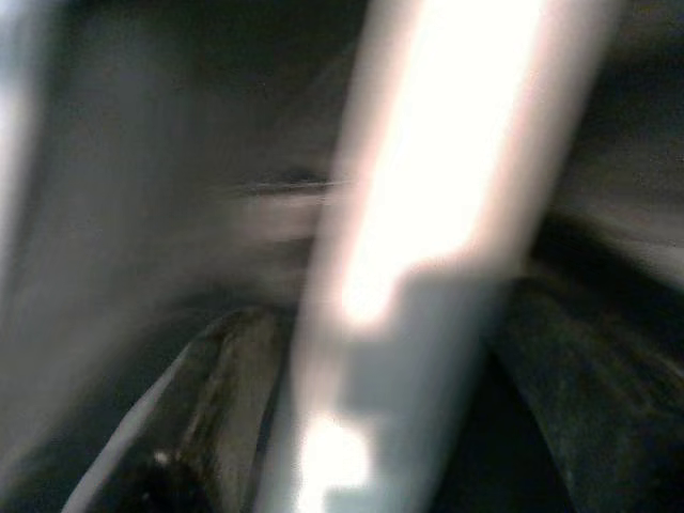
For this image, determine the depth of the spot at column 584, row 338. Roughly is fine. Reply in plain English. 7 cm from the camera.
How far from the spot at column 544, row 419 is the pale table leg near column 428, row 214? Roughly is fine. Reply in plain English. Looks like 4 cm.
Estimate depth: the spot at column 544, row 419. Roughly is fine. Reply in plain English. Around 8 cm.
